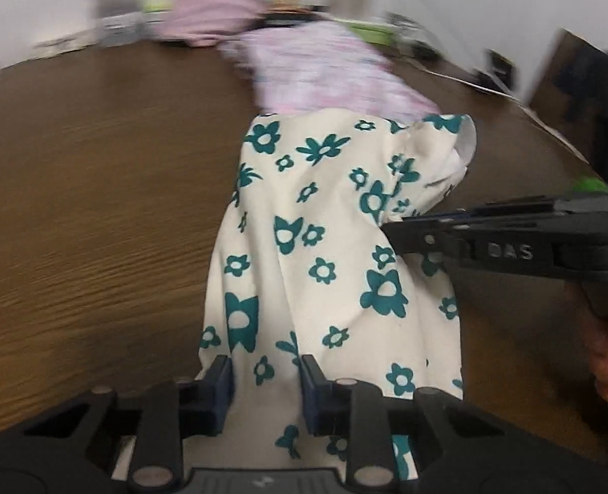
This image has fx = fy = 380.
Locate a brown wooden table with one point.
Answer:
(62, 215)
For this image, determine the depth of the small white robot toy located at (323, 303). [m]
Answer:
Not in view
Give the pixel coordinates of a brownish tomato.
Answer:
No brownish tomato in view
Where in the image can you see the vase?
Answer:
No vase in this image
